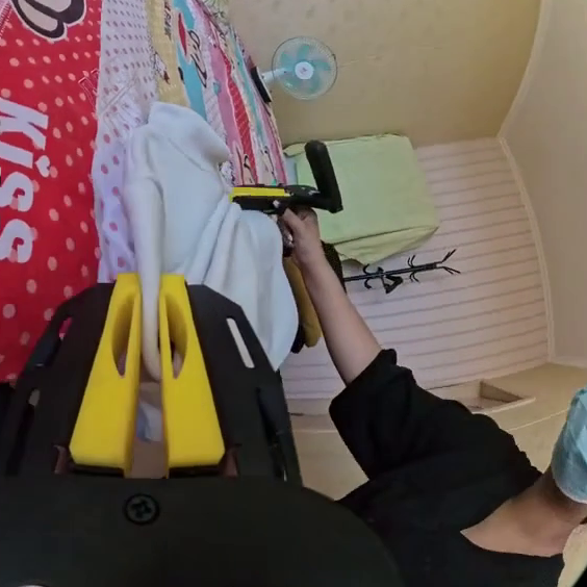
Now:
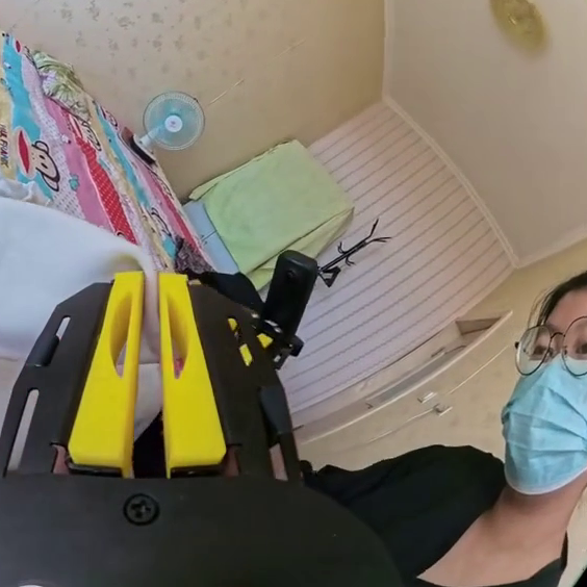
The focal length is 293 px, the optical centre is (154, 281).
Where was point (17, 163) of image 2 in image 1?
[177, 41]
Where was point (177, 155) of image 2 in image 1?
[294, 103]
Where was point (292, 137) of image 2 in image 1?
[404, 133]
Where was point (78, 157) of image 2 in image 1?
[220, 64]
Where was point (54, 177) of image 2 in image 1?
[203, 72]
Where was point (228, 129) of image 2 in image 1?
[347, 98]
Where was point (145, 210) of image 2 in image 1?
[261, 145]
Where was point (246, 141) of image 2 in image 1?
[359, 117]
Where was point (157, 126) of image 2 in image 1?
[286, 67]
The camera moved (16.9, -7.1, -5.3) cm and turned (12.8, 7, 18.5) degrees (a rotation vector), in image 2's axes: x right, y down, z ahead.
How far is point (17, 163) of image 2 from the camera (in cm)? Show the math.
Same point in image 1: (177, 41)
Lens distortion: too large to triangulate
Estimated depth: about 61.2 cm
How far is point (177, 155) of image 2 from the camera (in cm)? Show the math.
Same point in image 1: (294, 103)
Lens distortion: too large to triangulate
Estimated depth: about 215.1 cm
